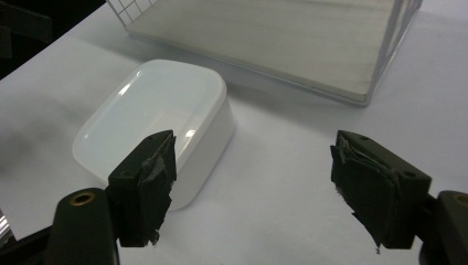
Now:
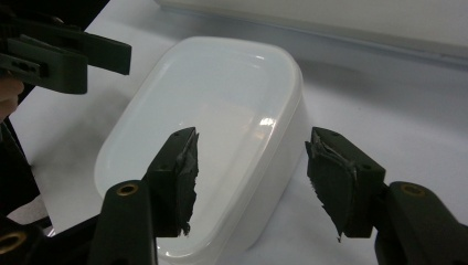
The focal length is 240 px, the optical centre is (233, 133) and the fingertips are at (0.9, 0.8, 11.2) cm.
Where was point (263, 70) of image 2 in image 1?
[201, 83]
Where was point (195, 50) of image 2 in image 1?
[156, 69]
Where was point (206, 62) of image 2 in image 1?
[164, 76]
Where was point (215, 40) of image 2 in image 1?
[171, 62]
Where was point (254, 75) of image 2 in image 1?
[196, 87]
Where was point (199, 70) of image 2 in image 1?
[159, 81]
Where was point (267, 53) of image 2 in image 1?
[205, 74]
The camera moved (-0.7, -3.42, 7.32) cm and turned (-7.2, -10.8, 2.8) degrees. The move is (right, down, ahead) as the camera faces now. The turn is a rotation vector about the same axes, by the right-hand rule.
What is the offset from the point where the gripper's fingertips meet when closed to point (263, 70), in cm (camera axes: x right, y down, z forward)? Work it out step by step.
In image 1: (201, 83)
Lens distortion: small
With the camera's turn undone = (201, 83) rotated by (7.2, 10.8, -2.8) degrees = (243, 52)
Disparity in x = 243 - 263 = -20 px
Pixels from centre = 243 - 233 = 10 px
Depth = (focal length · move right - pixels from centre · move ahead) / disparity = (240 · (-0.7) - 10 · 7.32) / (-20) = (-168 - 73.2) / (-20) = -241.2 / (-20) = 12.1 cm
Right of the camera = (x - centre x) · depth / focal length = (263 - 233) · 12.1 / 240 = 1.5 cm
Down from the camera = (y - centre y) · depth / focal length = (70 - 133) · 12.1 / 240 = -3.2 cm
Offset = (right, down, depth) - fingertips = (1.5, -3.2, 12.1) - (0.9, 0.8, 11.2) = (0.6, -4.0, 0.9) cm
Between the fingers? no
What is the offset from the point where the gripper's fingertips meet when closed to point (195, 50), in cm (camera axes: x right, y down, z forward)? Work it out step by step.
In image 1: (156, 69)
Lens distortion: small, but the point shifts too little to triangulate reliably
Depth ≈ 16.1 cm
Right of the camera = (x - centre x) · depth / focal length = (195 - 233) · 16.1 / 240 = -2.5 cm
Down from the camera = (y - centre y) · depth / focal length = (50 - 133) · 16.1 / 240 = -5.6 cm
Offset = (right, down, depth) - fingertips = (-2.5, -5.6, 16.1) - (0.9, 0.8, 11.2) = (-3.4, -6.4, 4.9) cm
Between the fingers? no
